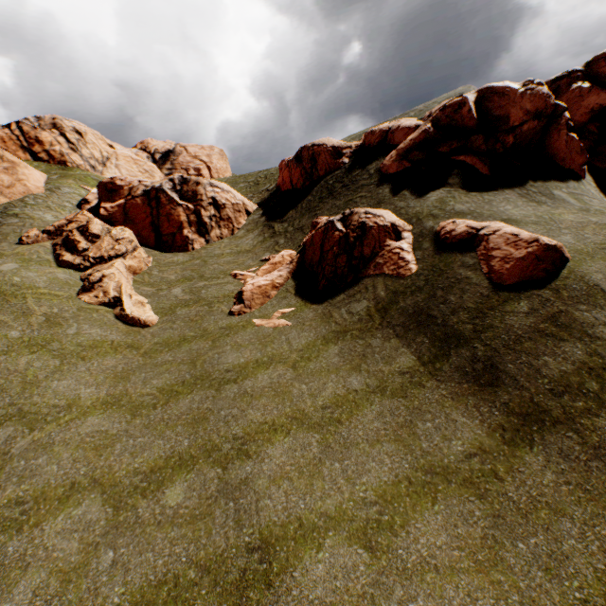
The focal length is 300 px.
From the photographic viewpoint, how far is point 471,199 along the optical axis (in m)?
15.8

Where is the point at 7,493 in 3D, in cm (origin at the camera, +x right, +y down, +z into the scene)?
(-842, 543, 862)

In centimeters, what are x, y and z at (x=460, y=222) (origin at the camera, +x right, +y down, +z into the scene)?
(732, -376, 1407)

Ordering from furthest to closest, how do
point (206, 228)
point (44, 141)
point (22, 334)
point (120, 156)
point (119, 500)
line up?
1. point (120, 156)
2. point (44, 141)
3. point (206, 228)
4. point (22, 334)
5. point (119, 500)

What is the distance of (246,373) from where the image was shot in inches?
473

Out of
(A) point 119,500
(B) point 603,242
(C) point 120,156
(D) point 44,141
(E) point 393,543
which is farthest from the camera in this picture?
(C) point 120,156

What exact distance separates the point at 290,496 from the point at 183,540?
2799mm

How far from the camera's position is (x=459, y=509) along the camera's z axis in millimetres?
7301

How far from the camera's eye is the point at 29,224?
2044 centimetres

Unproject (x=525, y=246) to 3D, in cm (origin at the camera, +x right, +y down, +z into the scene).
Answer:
(838, -213, 1143)

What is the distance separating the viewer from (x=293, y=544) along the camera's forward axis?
6988mm

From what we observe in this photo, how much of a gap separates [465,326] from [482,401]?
281 cm

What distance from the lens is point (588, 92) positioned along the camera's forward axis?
69.4 ft

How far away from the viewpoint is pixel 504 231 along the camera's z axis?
1245 centimetres

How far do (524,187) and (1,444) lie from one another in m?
24.9

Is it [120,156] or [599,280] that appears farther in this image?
[120,156]

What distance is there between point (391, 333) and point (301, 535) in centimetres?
750

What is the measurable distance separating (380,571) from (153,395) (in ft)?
30.3

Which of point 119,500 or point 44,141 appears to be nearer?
point 119,500

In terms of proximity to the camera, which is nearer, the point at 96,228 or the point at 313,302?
the point at 313,302

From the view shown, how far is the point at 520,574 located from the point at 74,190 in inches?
1558

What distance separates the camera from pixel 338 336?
1298 cm

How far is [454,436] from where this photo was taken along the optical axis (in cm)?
866
